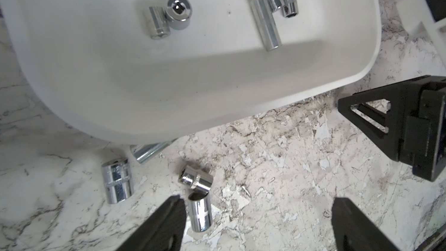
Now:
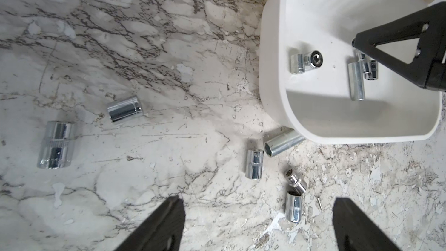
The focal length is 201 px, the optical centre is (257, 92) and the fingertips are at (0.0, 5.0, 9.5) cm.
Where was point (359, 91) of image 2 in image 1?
[271, 37]
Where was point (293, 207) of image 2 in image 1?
[197, 215]
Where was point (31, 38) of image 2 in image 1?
out of view
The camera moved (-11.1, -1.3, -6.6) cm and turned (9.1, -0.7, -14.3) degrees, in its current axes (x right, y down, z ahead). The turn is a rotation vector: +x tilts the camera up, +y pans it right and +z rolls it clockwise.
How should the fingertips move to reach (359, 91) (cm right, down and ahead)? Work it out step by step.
In image 1: (271, 37)
Lens distortion: small
With the camera's turn undone = (271, 37) rotated by (-9.1, 0.7, 14.3) degrees = (282, 75)
Parallax in x = 282 - 359 = -77 px
Pixels from centre = 282 - 257 = 25 px
Depth = (focal length · move right - pixels from centre · move ahead) / parallax = (201 · (-11.1) - 25 · (-6.6)) / (-77) = (-2231.1 - (-165)) / (-77) = -2066.1 / (-77) = 26.8 cm
Right of the camera = (x - centre x) · depth / focal length = (359 - 257) · 26.8 / 201 = 13.6 cm
Down from the camera = (y - centre y) · depth / focal length = (91 - 92) · 26.8 / 201 = -0.1 cm
Offset = (right, down, depth) - fingertips = (13.6, -0.1, 26.8) - (0.0, 5.0, 9.5) = (13.6, -5.1, 17.3) cm
Would the fingertips close on that exact spot? no
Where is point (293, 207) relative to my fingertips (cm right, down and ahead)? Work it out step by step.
In image 1: (197, 215)
Lens distortion: small
With the camera's turn undone = (197, 215) rotated by (-9.1, 0.7, 14.3) degrees = (157, 241)
Parallax in x = 157 - 293 = -136 px
Pixels from centre = 157 - 257 = -100 px
Depth = (focal length · move right - pixels from centre · move ahead) / parallax = (201 · (-11.1) - (-100) · (-6.6)) / (-136) = (-2231.1 - 660) / (-136) = -2891.1 / (-136) = 21.3 cm
Right of the camera ≈ 3.8 cm
Down from the camera ≈ 11.5 cm
Offset = (right, down, depth) - fingertips = (3.8, 11.5, 21.3) - (0.0, 5.0, 9.5) = (3.8, 6.5, 11.8) cm
Would the fingertips close on that exact spot? no
